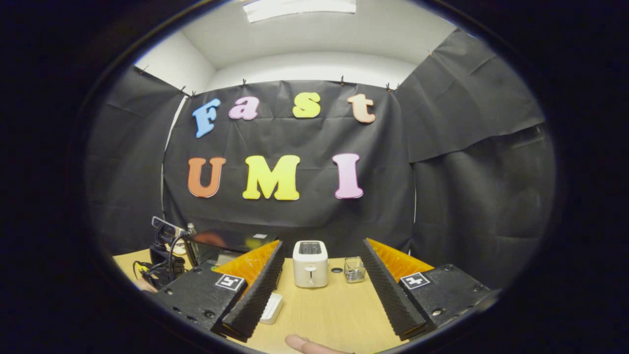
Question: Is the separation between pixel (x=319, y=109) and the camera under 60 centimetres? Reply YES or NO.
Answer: NO

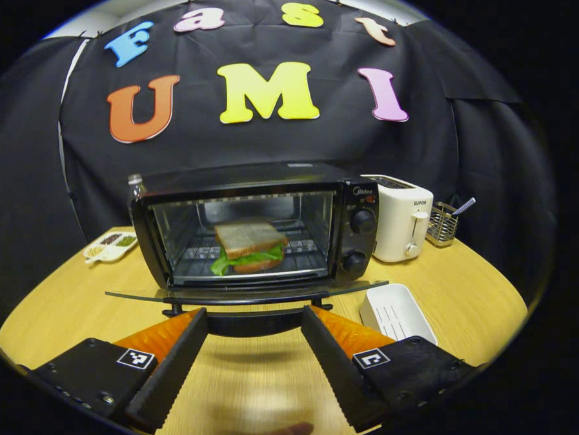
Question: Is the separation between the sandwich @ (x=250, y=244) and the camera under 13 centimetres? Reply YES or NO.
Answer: NO

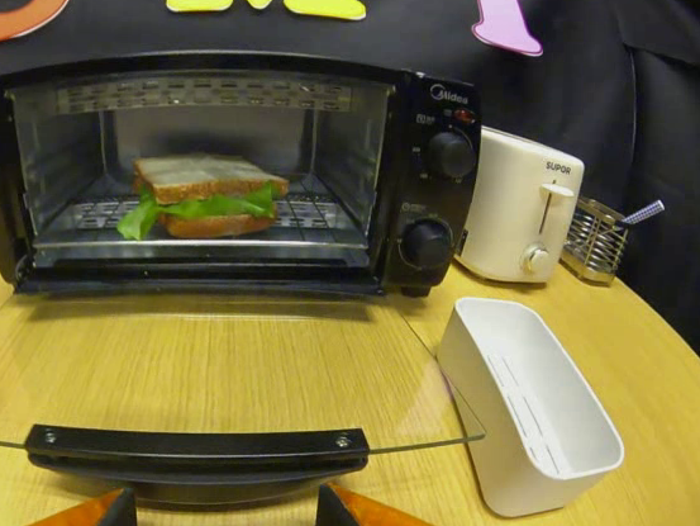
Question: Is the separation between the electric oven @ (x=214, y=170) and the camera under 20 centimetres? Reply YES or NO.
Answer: NO

